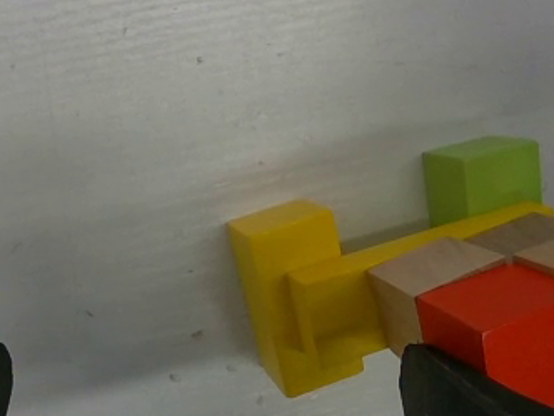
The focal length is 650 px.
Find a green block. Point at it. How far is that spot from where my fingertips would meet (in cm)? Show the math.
Where the fingertips would meet: pixel (198, 390), depth ≈ 14.8 cm
Green block: pixel (481, 176), depth ≈ 18.7 cm
Forward = object depth - fingertip depth = 18.7 - 14.8 = 3.9 cm
Right of the fingertips ≈ 7.9 cm
Down from the fingertips ≈ -5.5 cm
Total distance = sqrt(forward^2 + right^2 + down^2) = sqrt(3.9^2 + 7.9^2 + (-5.5)^2) = 10.4 cm
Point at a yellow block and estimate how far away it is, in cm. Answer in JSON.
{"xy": [341, 331], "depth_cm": 17.3}
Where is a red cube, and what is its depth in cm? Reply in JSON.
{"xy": [518, 323], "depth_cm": 13.0}
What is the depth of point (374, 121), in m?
0.203
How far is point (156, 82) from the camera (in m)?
0.182
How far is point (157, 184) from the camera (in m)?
0.189
